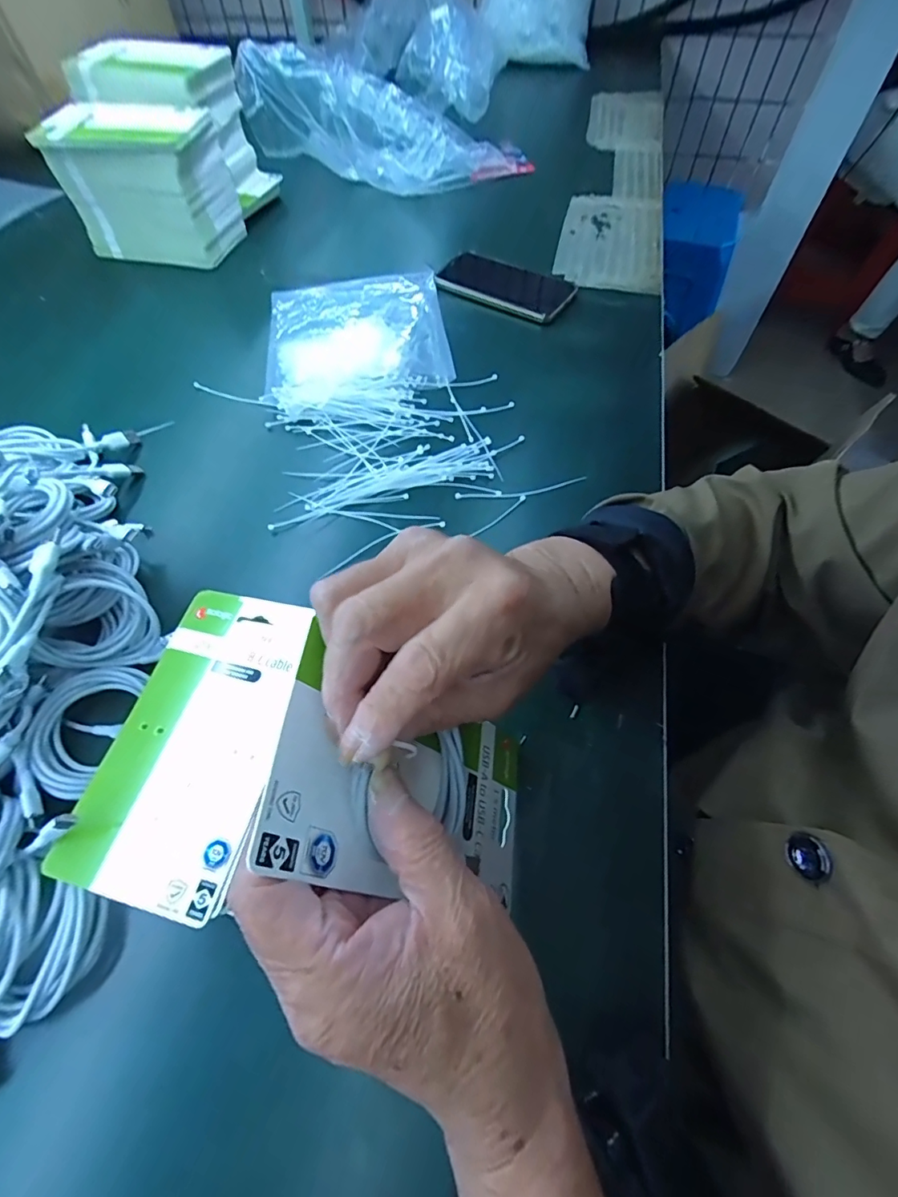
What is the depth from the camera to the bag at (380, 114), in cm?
72.7
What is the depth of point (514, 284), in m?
0.583
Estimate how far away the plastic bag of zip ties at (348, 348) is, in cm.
54.8
